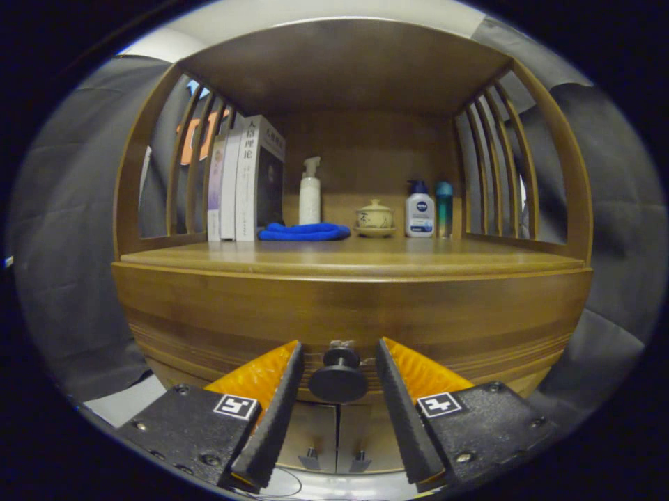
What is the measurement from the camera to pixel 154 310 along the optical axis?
17.0 centimetres

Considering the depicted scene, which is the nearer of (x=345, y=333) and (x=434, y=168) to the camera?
(x=345, y=333)

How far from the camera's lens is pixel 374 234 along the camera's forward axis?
1.556 feet

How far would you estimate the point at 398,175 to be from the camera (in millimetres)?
540

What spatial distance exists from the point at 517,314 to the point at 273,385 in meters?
0.20

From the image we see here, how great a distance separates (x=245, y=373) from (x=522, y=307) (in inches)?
8.75

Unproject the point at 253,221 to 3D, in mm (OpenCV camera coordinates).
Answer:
(-153, -63, 402)

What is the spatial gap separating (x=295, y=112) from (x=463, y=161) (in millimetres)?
470

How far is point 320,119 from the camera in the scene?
0.52m

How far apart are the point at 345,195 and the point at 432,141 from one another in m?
0.31

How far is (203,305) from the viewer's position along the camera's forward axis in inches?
6.39

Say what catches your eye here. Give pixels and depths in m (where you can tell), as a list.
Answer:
- countertop [376,259]
- knob [338,379]: 0.115 m
- cloth [304,232]
- drawer [223,327]: 0.164 m
- slim bottle [444,206]: 0.506 m
- lidded pot [375,216]: 0.476 m

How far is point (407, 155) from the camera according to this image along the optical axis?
0.53 metres

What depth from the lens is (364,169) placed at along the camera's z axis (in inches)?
21.58

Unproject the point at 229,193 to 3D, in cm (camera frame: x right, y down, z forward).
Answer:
(-20.6, -12.8, 39.3)

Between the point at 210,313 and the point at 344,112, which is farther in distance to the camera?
the point at 344,112

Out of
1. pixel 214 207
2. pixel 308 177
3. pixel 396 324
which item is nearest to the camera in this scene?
pixel 396 324

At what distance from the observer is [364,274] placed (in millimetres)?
156
